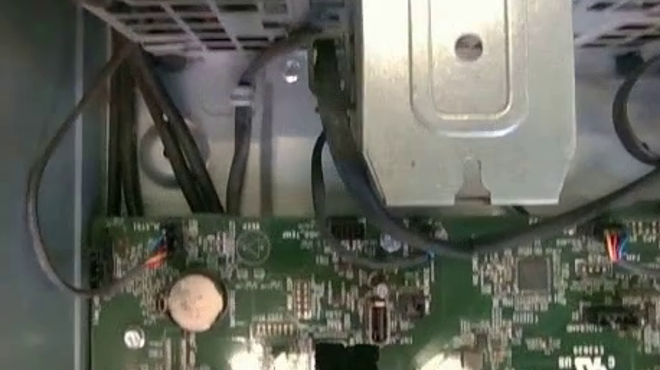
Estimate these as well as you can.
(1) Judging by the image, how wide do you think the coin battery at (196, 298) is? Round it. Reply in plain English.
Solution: My estimate is 2 cm.
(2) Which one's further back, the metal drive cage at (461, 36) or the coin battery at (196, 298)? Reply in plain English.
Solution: It would be the coin battery.
